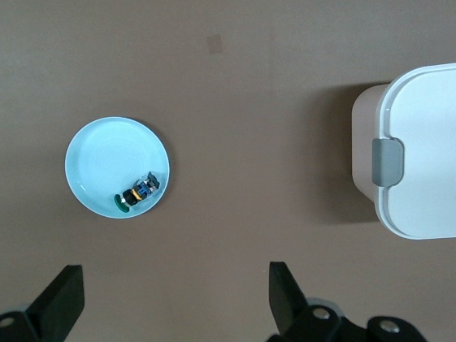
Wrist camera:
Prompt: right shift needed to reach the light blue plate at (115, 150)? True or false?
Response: false

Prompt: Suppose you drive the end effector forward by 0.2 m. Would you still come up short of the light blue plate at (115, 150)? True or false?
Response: true

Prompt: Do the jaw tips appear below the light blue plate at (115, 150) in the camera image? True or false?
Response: true

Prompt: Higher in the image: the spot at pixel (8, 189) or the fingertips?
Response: the spot at pixel (8, 189)

